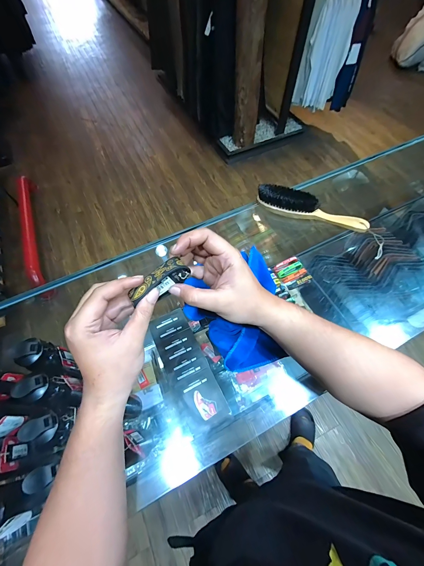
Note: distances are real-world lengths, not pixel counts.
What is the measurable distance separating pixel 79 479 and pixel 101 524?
52 millimetres

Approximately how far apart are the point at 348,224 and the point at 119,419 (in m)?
0.548

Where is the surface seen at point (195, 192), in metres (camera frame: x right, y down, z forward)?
(-0.172, -0.925, 2.507)

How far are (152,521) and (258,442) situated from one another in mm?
663

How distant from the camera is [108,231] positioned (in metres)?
2.204

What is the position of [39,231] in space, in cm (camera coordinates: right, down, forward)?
(-149.2, -44.2, 211.8)

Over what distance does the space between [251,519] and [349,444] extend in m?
1.373

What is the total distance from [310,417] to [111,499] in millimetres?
1419

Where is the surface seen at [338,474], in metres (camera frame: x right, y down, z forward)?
(0.692, 1.049, 1.346)

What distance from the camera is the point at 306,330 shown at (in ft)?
1.075

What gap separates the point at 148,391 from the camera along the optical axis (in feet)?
2.503

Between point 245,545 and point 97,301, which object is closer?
point 97,301

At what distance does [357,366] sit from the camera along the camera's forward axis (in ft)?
1.062

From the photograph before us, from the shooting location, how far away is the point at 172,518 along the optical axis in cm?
126.9

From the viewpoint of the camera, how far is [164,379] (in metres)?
0.804

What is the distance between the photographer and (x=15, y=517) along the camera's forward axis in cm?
42.2

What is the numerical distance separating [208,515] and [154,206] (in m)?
2.305

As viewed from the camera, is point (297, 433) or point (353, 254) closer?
point (353, 254)

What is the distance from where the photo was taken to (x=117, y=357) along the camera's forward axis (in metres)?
0.274

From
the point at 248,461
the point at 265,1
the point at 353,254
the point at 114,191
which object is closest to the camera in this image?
the point at 353,254

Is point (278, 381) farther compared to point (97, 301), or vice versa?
point (278, 381)

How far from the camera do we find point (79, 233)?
7.224ft

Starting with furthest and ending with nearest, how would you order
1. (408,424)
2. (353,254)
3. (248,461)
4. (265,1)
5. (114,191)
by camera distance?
1. (114,191)
2. (265,1)
3. (248,461)
4. (353,254)
5. (408,424)
